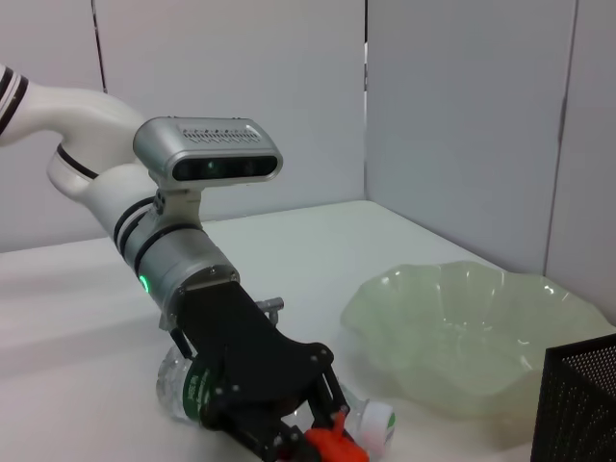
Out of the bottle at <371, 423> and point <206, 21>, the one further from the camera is point <206, 21>.
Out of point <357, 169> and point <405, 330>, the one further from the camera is point <357, 169>.
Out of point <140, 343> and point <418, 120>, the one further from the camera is point <418, 120>.
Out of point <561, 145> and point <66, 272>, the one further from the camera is point <66, 272>.
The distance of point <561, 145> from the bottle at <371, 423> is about 39.3 cm.
